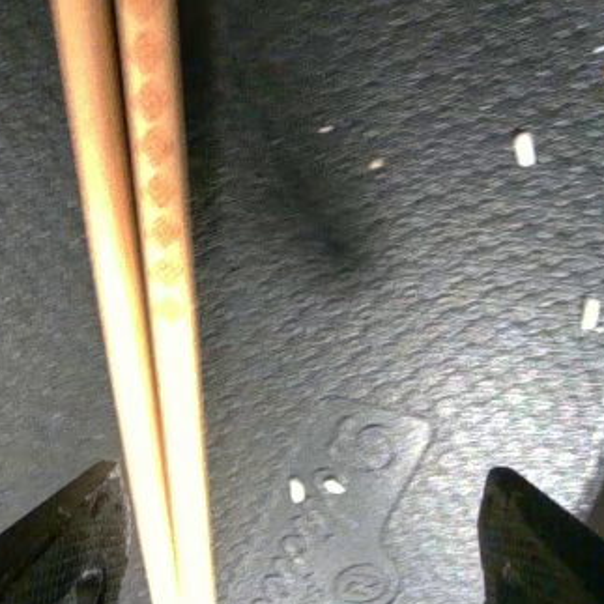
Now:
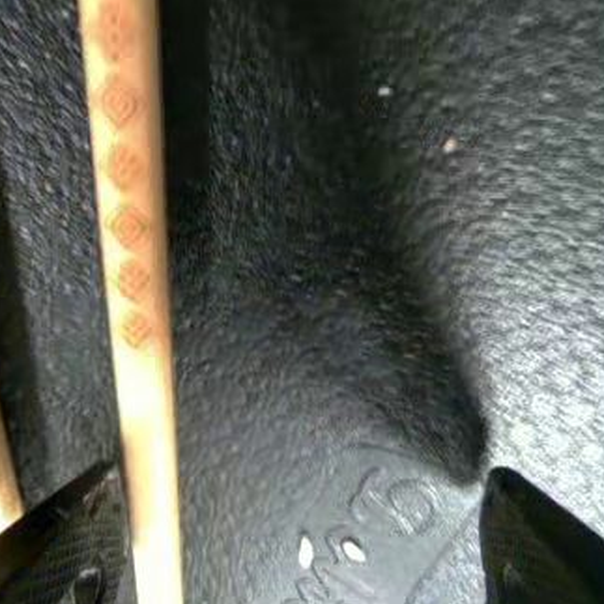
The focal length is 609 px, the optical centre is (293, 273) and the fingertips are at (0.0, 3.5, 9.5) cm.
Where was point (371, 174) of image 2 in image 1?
[322, 188]
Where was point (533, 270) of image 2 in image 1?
[447, 251]
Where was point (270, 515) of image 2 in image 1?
[265, 462]
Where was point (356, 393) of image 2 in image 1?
[327, 354]
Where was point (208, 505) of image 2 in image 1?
[217, 455]
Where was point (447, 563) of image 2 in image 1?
[411, 496]
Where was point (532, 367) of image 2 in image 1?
[457, 327]
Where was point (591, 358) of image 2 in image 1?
[500, 317]
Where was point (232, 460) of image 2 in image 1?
[234, 415]
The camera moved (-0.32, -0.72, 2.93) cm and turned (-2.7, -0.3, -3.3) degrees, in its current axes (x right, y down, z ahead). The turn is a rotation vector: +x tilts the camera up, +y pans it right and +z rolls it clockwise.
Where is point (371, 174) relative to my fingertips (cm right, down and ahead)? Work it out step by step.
Match in image 1: (322, 188)
Lens distortion: small
Without the rotation = (322, 188) rotated by (2.7, 0.3, 3.3) degrees = (331, 160)
Disparity in x = 331 - 371 = -40 px
Pixels from centre = 331 - 293 = 38 px
Depth = (focal length * move right - pixels from centre * move ahead) / disparity = (609 * (-0.32) - 38 * 2.93) / (-40) = (-194.88 - 111.34) / (-40) = -306.22 / (-40) = 7.7 cm
Right of the camera = (x - centre x) * depth / focal length = (371 - 293) * 7.7 / 609 = 1.0 cm
Down from the camera = (y - centre y) * depth / focal length = (174 - 273) * 7.7 / 609 = -1.3 cm
Offset = (right, down, depth) - fingertips = (1.0, -1.3, 7.7) - (0.0, 3.5, 9.5) = (1.0, -4.8, -1.8) cm
If I closed now, would that point be between the fingertips? no
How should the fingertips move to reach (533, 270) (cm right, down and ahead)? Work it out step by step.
Match in image 1: (447, 251)
Lens distortion: small
Without the rotation = (447, 251) rotated by (2.7, 0.3, 3.3) degrees = (453, 231)
Disparity in x = 453 - 533 = -80 px
Pixels from centre = 453 - 293 = 160 px
Depth = (focal length * move right - pixels from centre * move ahead) / disparity = (609 * (-0.32) - 160 * 2.93) / (-80) = (-194.88 - 468.8) / (-80) = -663.68 / (-80) = 8.3 cm
Right of the camera = (x - centre x) * depth / focal length = (533 - 293) * 8.3 / 609 = 3.3 cm
Down from the camera = (y - centre y) * depth / focal length = (270 - 273) * 8.3 / 609 = 0.0 cm
Offset = (right, down, depth) - fingertips = (3.3, 0.0, 8.3) - (0.0, 3.5, 9.5) = (3.3, -3.5, -1.2) cm
If I closed now, would that point be between the fingertips? no
